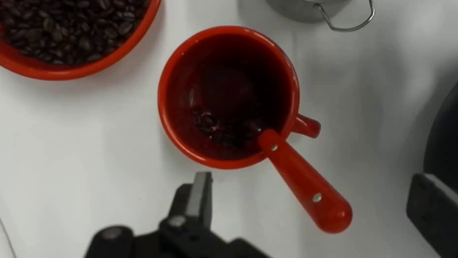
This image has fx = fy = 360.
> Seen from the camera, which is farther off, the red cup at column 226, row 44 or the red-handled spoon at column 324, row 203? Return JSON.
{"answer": "red cup"}
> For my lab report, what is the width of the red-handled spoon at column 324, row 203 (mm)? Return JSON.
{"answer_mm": 16}
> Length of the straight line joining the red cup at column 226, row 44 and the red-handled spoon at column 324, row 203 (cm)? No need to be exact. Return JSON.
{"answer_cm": 14}
